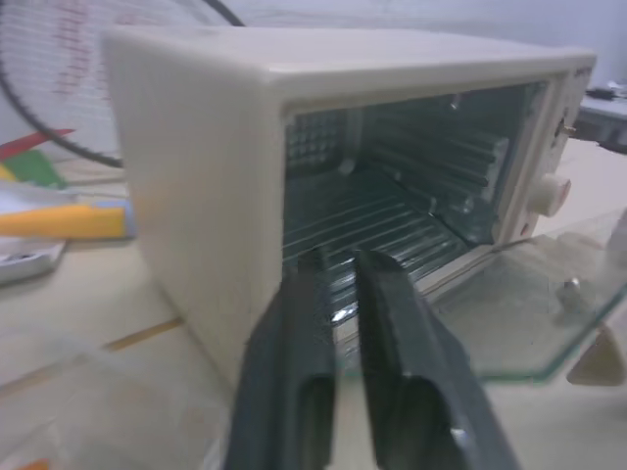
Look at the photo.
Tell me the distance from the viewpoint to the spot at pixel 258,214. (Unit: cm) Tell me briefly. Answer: Looking through the camera, the spot at pixel 258,214 is about 14.2 cm away.
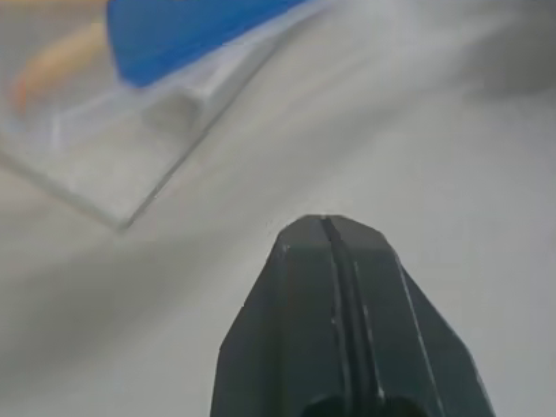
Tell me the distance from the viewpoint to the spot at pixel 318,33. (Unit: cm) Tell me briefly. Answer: Looking through the camera, the spot at pixel 318,33 is about 23.4 cm away.
